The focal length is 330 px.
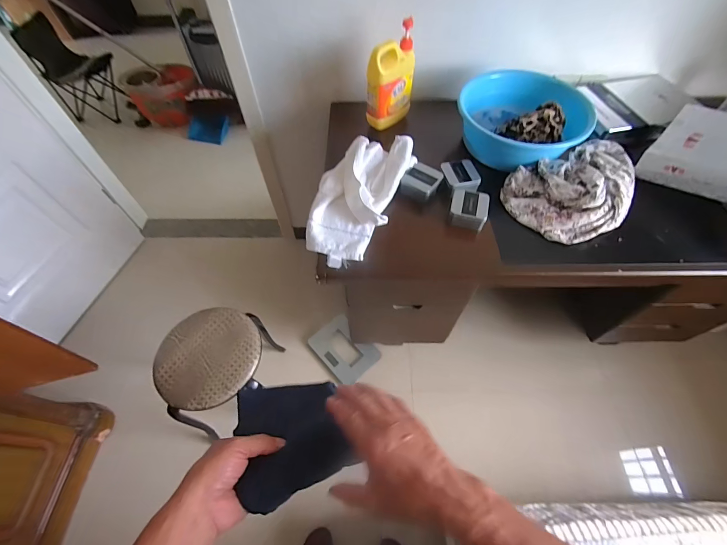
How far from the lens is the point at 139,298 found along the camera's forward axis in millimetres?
1687

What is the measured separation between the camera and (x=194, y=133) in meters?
2.378

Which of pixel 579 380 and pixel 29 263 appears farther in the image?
pixel 579 380

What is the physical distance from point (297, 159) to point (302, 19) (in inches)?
19.43

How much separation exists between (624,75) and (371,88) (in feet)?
3.144

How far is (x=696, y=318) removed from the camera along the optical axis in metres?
1.114

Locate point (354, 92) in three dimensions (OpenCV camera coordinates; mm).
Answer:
(-33, -626, 1143)

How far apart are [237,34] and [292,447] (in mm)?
1158

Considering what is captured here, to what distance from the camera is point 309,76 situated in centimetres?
112.8

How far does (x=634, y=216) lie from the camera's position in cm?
96.5

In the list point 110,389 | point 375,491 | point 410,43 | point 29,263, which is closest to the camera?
point 375,491

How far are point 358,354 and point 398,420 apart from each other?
114.5 cm

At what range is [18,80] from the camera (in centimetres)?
116.7

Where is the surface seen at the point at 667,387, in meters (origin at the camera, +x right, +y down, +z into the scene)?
(1.385, 0.526, 1.504)

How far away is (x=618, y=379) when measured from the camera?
1.474 metres

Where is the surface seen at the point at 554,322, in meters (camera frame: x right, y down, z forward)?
(0.905, 0.237, 1.561)

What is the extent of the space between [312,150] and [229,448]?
120.7cm

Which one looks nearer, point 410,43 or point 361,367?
point 410,43

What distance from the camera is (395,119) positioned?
104.6 centimetres

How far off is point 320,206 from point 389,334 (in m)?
0.588

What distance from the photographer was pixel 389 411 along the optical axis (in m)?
0.363

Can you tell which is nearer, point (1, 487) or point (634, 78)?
point (1, 487)

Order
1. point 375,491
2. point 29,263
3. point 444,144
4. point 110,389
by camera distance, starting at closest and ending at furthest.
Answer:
point 375,491 < point 444,144 < point 29,263 < point 110,389
